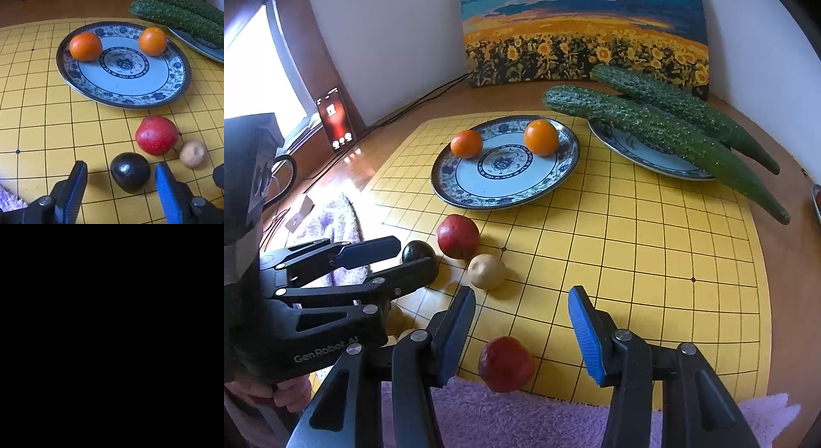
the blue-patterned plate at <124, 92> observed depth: 6.8 in
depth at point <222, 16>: 9.8 in
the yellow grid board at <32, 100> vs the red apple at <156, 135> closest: the red apple
